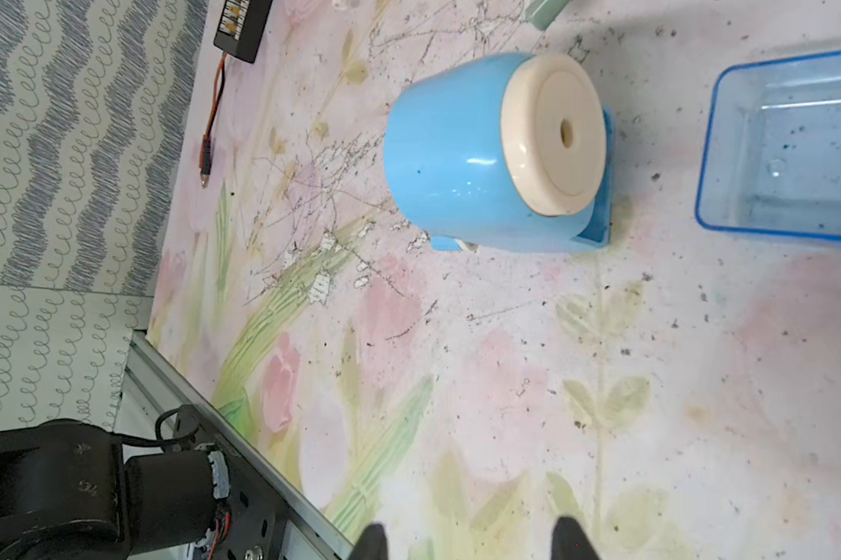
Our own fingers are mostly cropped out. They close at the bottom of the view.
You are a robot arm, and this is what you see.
**Question:** What's the forward offset of the blue pencil sharpener at <497, 132> from the fingertips along the tool axis in inches?
**Answer:** 3.8 in

**Question:** How far left or right should I steer the arm to line up with the blue pencil sharpener at <497, 132> in inches?
**Answer:** right: 0.4 in

**Question:** Which direction, up or down in its own view, must the hand go to point right at the blue pencil sharpener at <497, 132>?
**Answer:** up

